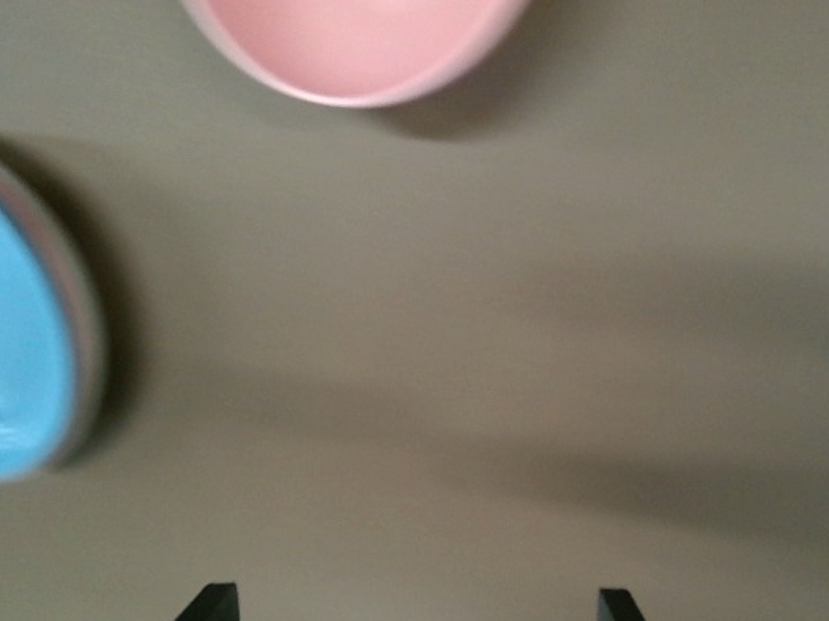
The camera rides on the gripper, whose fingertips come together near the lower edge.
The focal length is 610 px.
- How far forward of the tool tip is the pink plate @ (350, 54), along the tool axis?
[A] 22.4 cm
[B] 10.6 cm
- [B] 10.6 cm
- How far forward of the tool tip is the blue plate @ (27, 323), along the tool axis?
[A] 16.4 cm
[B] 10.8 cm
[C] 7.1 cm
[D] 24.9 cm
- [A] 16.4 cm
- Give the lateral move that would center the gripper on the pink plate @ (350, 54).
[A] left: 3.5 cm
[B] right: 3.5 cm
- [A] left: 3.5 cm
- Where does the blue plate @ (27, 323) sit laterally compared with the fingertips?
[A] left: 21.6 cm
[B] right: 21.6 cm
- [A] left: 21.6 cm
